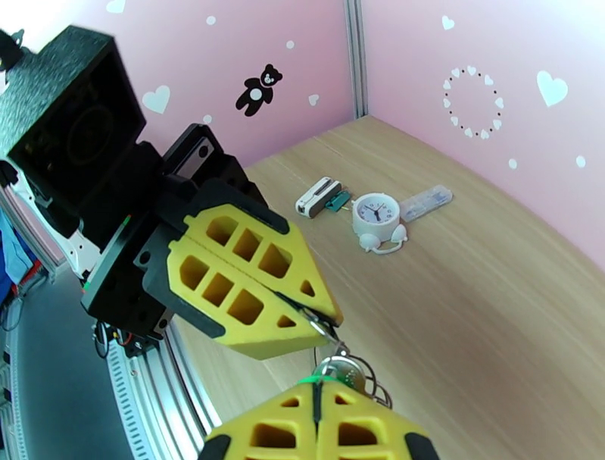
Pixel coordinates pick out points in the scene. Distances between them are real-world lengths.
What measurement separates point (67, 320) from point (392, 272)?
2.209 feet

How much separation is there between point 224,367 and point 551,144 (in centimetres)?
69.8

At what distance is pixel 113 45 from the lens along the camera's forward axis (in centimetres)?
6.0

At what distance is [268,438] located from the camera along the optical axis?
0.236 ft

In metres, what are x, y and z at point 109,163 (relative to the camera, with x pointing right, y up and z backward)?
(-0.063, 0.022, -0.087)

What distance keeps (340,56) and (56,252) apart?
97.8cm

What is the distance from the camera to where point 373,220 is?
0.56 meters

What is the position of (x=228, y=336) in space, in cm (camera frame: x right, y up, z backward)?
(-2.6, -3.6, -10.3)

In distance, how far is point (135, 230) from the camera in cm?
12.1

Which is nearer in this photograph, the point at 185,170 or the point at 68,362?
the point at 185,170

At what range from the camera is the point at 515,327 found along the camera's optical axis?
0.39 m

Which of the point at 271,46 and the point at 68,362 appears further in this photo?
the point at 271,46

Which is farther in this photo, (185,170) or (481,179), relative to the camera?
(481,179)

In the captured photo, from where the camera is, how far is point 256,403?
1.254 ft

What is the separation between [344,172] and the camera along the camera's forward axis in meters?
0.71

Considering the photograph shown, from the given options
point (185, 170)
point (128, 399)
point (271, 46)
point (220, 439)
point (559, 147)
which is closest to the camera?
point (220, 439)

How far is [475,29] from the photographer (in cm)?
47.2

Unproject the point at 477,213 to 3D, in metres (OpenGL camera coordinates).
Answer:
(0.347, 0.035, -0.564)

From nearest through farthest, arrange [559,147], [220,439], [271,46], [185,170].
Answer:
[220,439]
[185,170]
[559,147]
[271,46]

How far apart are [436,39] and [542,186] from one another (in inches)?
15.80

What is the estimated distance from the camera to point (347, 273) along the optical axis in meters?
0.52

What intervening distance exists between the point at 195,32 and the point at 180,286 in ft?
2.35

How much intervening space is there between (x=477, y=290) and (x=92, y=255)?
0.60 meters
